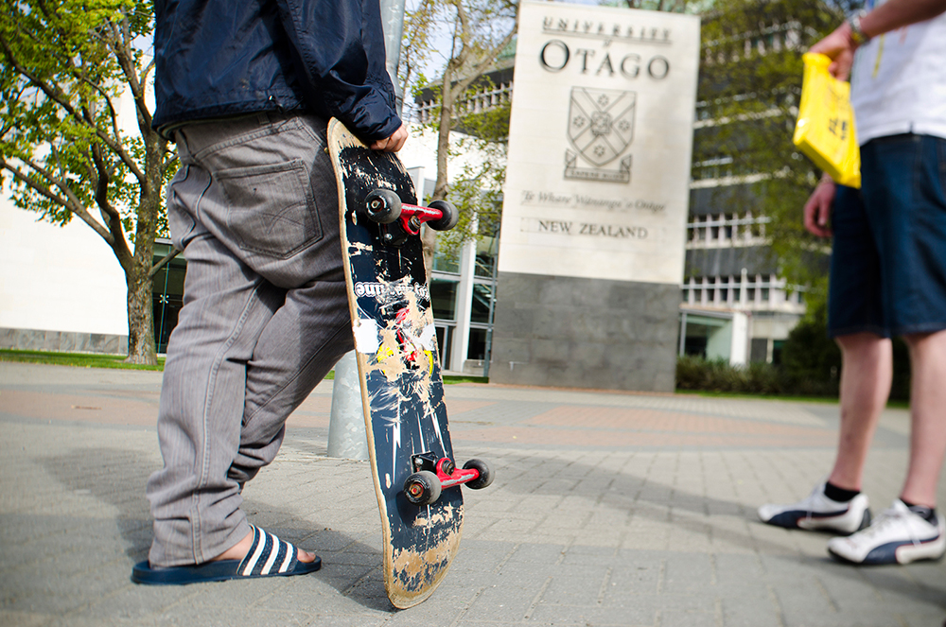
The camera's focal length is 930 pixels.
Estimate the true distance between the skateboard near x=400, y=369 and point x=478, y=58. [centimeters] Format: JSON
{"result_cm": 49.6}
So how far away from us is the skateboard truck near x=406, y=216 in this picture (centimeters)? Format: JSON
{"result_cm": 145.7}
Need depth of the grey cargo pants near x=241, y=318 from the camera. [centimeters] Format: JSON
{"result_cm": 160.8}
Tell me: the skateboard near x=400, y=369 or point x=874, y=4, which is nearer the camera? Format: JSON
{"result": "point x=874, y=4"}
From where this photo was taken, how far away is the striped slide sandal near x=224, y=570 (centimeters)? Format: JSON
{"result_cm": 157.5}
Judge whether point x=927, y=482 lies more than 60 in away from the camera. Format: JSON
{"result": false}
